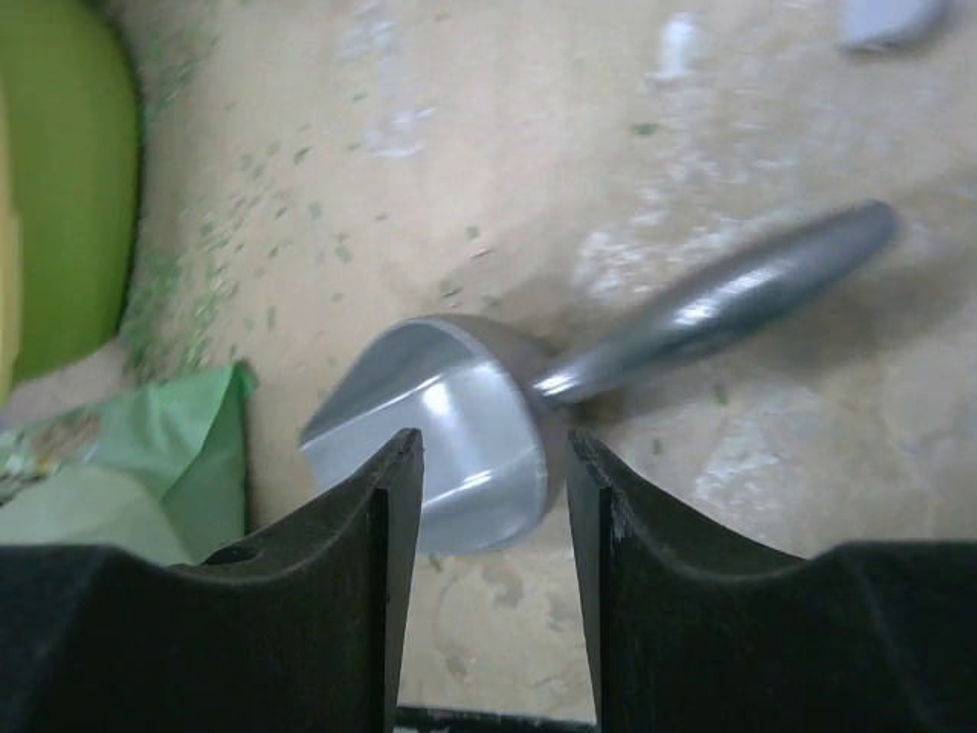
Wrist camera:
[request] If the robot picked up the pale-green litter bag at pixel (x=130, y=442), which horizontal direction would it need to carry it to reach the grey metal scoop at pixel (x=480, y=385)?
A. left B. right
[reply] B. right
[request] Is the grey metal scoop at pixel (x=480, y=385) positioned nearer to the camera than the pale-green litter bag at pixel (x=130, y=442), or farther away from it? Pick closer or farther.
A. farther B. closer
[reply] B. closer
